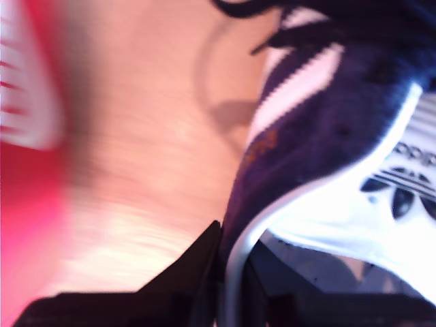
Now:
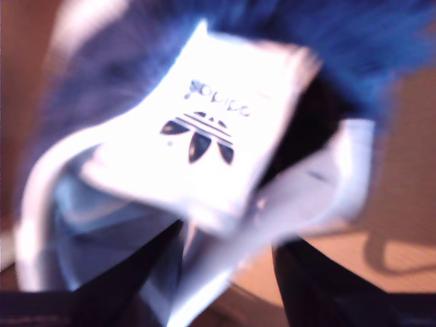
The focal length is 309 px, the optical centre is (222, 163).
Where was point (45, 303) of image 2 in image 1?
on the gripper
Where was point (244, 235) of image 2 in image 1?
out of view
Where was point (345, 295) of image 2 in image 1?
on the gripper
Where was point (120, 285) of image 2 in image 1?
on the gripper
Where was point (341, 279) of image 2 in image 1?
on the gripper
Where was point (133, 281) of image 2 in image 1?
on the gripper
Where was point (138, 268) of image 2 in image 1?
on the gripper
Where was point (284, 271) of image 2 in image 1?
on the gripper
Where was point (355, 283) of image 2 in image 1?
on the gripper
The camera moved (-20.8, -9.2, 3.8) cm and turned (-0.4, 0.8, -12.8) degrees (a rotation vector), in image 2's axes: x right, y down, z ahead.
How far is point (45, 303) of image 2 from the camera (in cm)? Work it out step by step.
In image 1: it moves with the camera, so can't triangulate
Estimated depth ≈ 5.5 cm
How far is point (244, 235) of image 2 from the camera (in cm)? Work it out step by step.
In image 1: out of view, so can't triangulate
Estimated depth ≈ 12.1 cm
